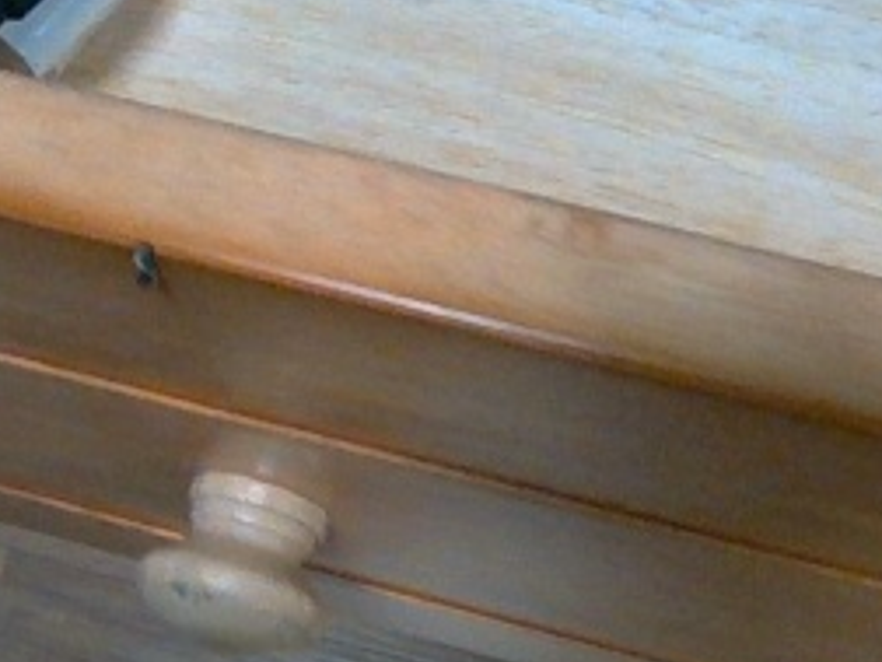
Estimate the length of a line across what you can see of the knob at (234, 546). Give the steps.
True size ≈ 2.0 cm
Edges: (227, 644), (239, 477)
Size in the image = √((239 - 227)² + (644 - 477)²) = 167 px
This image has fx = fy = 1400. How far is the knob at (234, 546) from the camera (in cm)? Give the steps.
Depth = focal length · true size / size in the image = 1400 · 2.0 / 167 = 16.8 cm
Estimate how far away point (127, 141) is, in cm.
12.2
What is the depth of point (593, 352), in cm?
11.5
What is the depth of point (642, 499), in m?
0.142
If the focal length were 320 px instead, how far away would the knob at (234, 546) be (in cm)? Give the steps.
Depth = focal length · true size / size in the image = 320 · 2.0 / 167 = 3.8 cm
